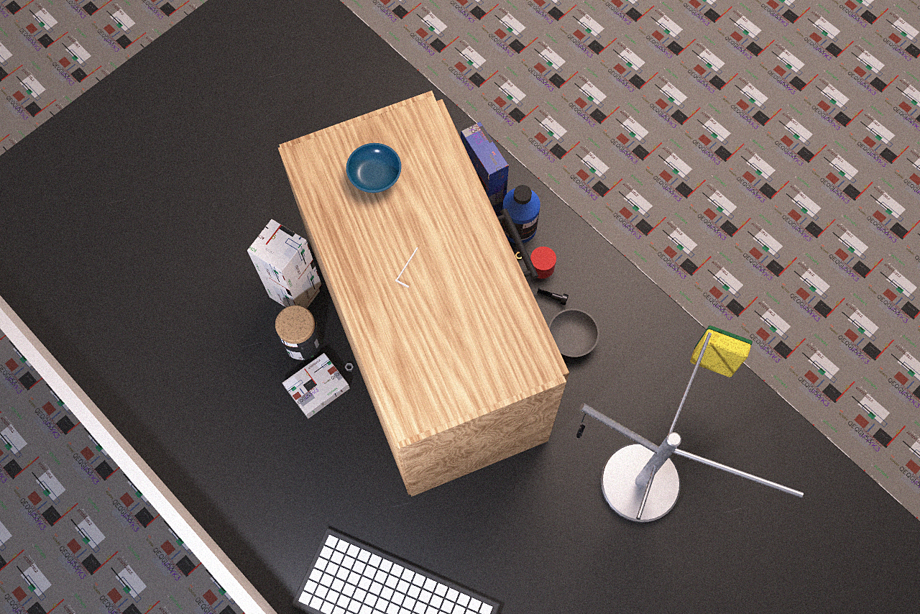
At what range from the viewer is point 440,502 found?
1719 millimetres

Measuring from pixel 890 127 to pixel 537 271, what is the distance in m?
1.408

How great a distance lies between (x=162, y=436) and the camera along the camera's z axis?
1.761 m

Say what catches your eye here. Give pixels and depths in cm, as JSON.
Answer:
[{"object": "bowl", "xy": [374, 167], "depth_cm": 154.4}, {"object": "sponge", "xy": [721, 351], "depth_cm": 155.6}]

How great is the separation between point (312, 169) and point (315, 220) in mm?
83

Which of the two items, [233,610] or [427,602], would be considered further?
[233,610]

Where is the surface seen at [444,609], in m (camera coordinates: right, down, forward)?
(-0.024, 0.470, 1.644)

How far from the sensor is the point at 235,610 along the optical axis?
91.84 inches

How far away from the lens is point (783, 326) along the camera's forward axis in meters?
2.559

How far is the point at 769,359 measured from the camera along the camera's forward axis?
8.301 feet

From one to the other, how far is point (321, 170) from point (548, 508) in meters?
0.653

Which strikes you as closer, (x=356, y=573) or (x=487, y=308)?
(x=487, y=308)

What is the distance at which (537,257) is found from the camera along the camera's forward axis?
5.997 feet

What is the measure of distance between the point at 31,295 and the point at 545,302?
2.944 ft

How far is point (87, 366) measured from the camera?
5.920 feet

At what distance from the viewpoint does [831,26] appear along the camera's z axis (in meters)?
2.861

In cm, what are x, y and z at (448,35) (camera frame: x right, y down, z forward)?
(-3.2, -73.3, 285.8)

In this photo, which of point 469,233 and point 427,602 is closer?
point 469,233
